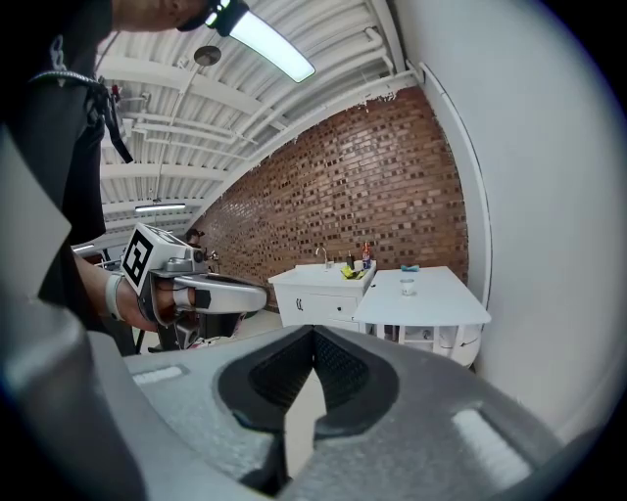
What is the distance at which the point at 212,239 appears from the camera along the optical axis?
353.0cm

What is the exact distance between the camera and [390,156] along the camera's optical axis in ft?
3.750

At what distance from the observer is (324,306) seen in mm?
1243

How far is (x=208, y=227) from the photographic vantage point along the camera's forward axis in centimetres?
359.9

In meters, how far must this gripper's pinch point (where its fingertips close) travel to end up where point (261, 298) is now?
0.067

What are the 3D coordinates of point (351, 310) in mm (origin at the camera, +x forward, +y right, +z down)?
(1105, 288, 469)

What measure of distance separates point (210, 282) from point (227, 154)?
240.8 cm

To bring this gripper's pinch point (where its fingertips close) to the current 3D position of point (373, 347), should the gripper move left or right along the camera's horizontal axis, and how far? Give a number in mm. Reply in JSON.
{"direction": "right", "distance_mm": 39}

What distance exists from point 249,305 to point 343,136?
1.793 meters

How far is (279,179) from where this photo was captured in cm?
189.2

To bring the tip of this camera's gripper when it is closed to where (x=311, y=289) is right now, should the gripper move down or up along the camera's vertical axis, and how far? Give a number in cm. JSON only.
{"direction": "down", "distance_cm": 28.2}

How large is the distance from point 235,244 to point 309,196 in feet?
6.507

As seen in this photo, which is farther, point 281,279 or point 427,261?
point 281,279

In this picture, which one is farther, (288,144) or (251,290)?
(288,144)

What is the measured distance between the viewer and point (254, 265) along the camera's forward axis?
8.369 feet

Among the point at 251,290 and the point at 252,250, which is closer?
the point at 251,290

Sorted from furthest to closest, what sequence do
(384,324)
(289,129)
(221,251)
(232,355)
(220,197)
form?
(221,251)
(220,197)
(289,129)
(384,324)
(232,355)

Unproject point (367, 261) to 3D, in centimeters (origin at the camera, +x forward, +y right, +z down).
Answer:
(133.1, 49.5, 9.7)

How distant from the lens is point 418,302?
630 millimetres

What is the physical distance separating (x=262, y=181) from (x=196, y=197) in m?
3.041

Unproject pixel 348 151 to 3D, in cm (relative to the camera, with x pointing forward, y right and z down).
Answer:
(134.2, 34.7, -104.1)

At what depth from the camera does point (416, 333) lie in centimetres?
65.6

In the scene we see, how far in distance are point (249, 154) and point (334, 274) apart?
8.287 feet

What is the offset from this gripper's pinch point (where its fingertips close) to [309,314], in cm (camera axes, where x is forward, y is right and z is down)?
(125.8, -4.8, 55.9)

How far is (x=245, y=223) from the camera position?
8.191 ft

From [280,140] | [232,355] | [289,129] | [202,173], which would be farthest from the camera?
[202,173]

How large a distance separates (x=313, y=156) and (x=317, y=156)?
5.6 centimetres
